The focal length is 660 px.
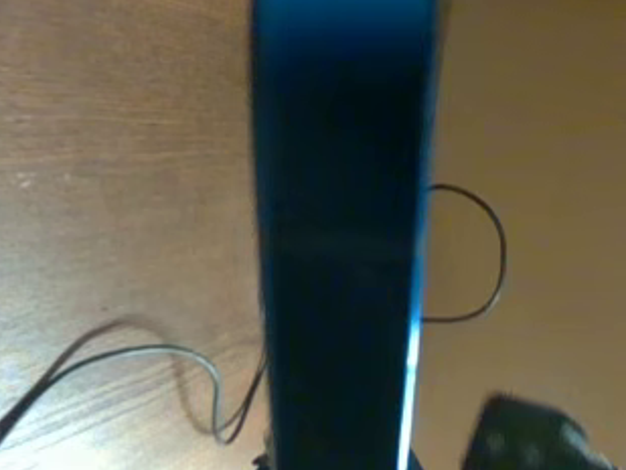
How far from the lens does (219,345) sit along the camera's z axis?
21.62 inches

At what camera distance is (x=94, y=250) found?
0.40 meters

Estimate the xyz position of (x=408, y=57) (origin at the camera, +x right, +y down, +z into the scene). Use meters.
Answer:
(0.006, -0.011, 0.042)

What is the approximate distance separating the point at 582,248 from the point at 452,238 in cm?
17.6

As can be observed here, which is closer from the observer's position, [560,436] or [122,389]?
[560,436]

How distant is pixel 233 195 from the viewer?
0.52 meters

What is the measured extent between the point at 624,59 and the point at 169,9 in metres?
0.61

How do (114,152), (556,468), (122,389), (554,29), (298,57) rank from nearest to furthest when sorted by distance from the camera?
(298,57) → (556,468) → (114,152) → (122,389) → (554,29)

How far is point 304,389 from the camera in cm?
5.2

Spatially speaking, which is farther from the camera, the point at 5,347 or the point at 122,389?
the point at 122,389

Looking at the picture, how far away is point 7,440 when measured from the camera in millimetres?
373

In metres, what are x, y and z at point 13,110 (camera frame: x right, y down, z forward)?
(-0.147, -0.061, 0.333)

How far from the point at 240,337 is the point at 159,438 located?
0.366 feet

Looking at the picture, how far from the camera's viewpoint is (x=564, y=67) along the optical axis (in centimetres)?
82.6

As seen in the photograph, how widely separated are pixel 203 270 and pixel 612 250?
557 mm

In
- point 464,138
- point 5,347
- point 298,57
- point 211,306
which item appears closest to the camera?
point 298,57

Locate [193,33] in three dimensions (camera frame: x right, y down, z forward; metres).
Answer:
(-0.078, -0.132, 0.437)

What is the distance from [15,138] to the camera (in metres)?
0.34

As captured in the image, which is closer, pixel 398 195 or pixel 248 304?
pixel 398 195

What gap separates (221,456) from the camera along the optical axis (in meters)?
0.59

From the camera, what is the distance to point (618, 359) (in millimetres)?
823

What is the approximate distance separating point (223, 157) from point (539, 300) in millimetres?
543

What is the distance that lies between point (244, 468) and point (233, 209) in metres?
0.27
